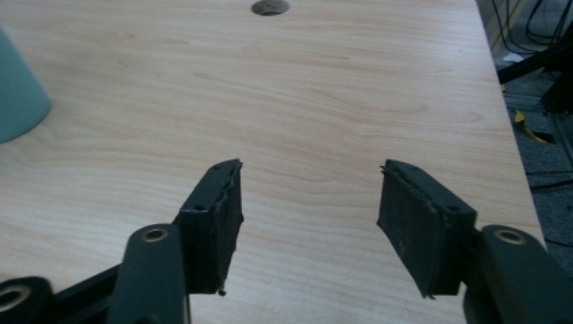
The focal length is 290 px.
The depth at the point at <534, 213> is 7 inches.
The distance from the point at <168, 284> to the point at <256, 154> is 7 inches.
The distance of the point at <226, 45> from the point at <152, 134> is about 6 inches.
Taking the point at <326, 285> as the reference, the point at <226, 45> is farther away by 6 inches.
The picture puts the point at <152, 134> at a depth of 9 inches.
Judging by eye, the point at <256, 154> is 9 inches from the camera.
